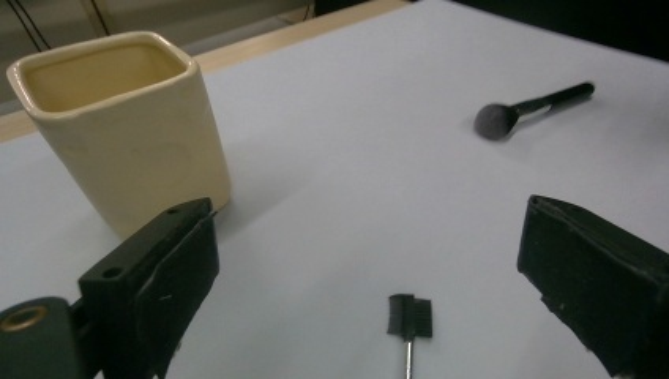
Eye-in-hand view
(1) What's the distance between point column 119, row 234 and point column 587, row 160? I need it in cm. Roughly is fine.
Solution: approx. 38 cm
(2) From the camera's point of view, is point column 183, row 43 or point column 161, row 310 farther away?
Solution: point column 183, row 43
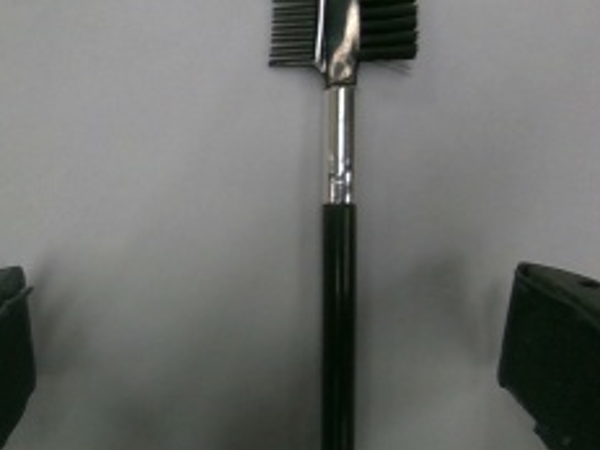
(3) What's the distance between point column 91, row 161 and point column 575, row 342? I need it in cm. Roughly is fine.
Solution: approx. 8 cm
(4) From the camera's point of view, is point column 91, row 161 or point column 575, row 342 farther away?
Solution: point column 91, row 161
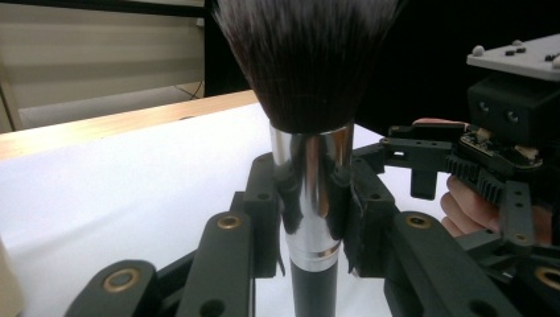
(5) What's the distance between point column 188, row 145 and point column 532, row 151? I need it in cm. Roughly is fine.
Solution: approx. 35 cm
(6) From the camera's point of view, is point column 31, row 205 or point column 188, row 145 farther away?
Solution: point column 188, row 145
